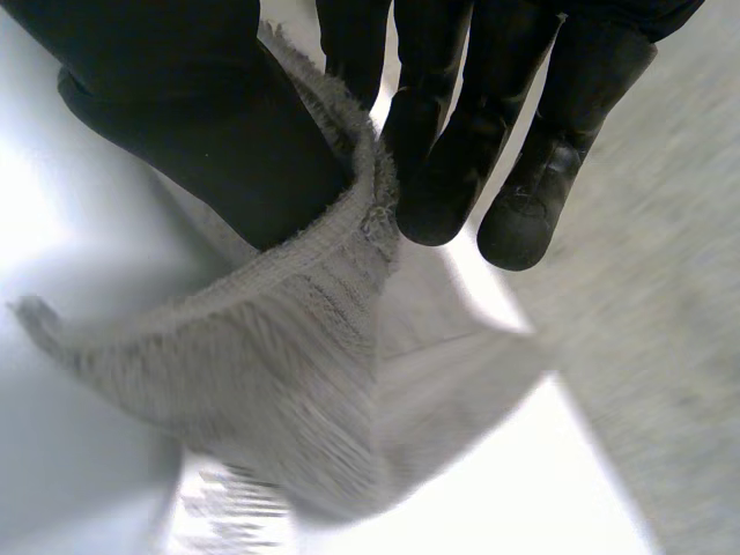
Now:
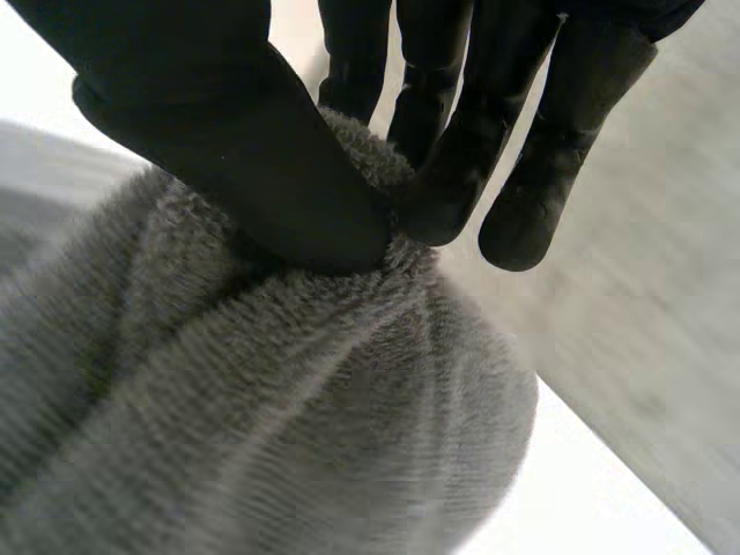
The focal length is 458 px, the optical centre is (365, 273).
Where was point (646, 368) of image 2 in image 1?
[565, 243]
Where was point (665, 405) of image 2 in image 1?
[570, 281]
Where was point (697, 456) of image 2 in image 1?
[582, 332]
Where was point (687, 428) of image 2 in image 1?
[582, 305]
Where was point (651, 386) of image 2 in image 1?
[563, 261]
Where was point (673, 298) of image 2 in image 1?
[614, 178]
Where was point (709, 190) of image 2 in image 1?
[692, 65]
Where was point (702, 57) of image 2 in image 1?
out of view
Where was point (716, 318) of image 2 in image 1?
[647, 204]
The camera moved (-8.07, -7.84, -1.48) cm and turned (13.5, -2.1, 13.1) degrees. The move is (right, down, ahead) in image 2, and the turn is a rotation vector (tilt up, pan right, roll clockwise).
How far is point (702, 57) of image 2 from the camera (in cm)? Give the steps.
In image 1: out of view, so can't triangulate
Depth by eye ~ 51.8 cm
